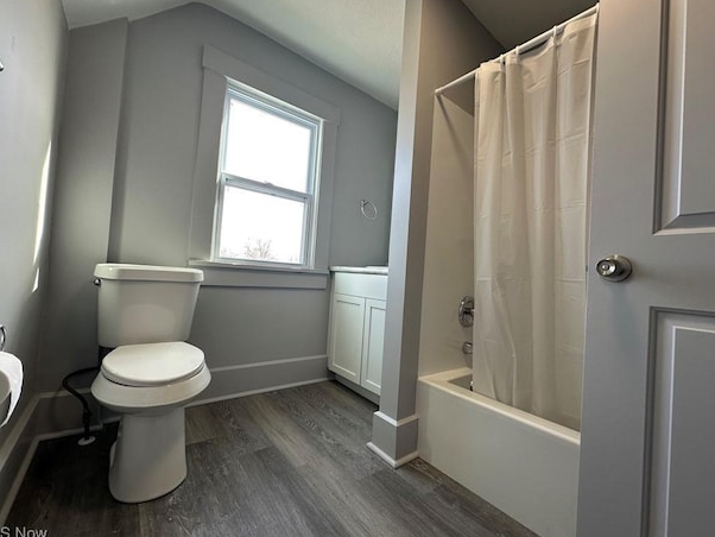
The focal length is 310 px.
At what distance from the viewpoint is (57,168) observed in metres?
1.36

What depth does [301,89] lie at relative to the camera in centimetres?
209

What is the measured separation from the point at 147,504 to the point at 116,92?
70.0 inches

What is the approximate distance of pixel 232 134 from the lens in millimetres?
1907

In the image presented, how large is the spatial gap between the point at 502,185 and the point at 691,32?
70 centimetres

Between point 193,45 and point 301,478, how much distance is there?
225 cm

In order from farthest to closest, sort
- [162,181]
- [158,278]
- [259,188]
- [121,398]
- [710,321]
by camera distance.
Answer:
[259,188]
[162,181]
[158,278]
[121,398]
[710,321]

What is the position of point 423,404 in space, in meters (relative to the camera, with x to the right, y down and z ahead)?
(0.29, 0.61, 1.38)

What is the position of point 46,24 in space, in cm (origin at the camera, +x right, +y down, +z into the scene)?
(-109, -86, 105)

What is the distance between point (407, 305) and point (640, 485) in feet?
2.81

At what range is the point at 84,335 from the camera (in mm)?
1464

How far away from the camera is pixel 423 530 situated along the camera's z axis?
3.26ft

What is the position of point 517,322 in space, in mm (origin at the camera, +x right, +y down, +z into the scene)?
(656, 222, 1272)

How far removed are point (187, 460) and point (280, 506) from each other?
1.62ft

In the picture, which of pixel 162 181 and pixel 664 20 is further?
pixel 162 181

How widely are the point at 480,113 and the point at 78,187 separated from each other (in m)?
1.85

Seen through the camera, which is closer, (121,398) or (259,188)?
(121,398)

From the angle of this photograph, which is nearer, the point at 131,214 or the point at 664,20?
the point at 664,20

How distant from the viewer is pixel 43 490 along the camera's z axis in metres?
1.06

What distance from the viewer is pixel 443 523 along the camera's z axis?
1026mm

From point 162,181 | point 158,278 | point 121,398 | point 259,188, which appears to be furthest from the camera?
point 259,188

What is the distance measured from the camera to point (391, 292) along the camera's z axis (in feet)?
4.69

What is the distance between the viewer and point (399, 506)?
1.09 meters
